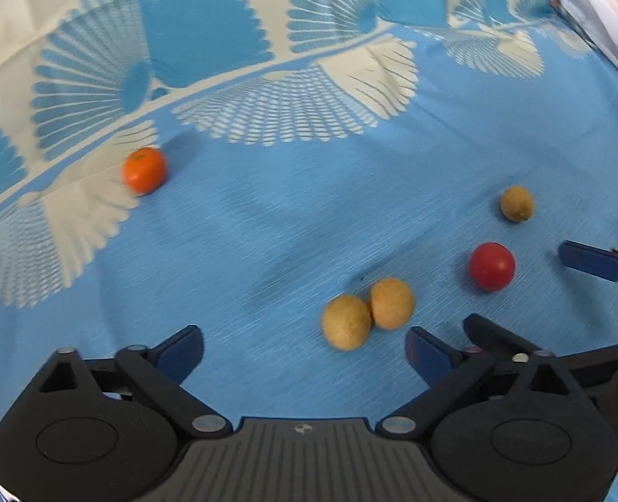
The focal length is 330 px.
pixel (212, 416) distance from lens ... 0.061 meters.
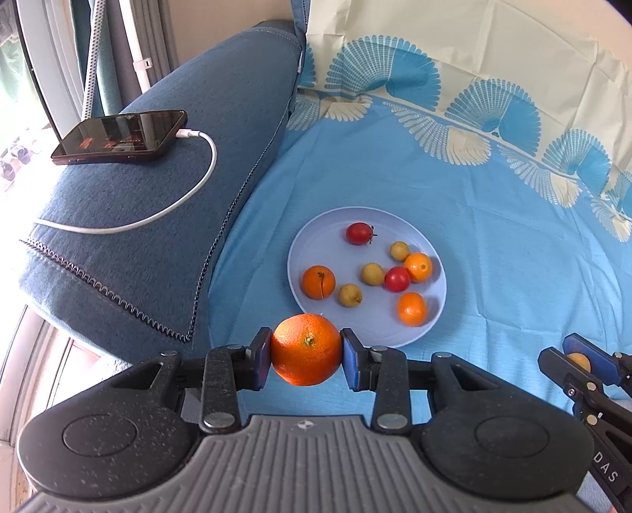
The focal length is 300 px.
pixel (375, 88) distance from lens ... 0.527 meters.
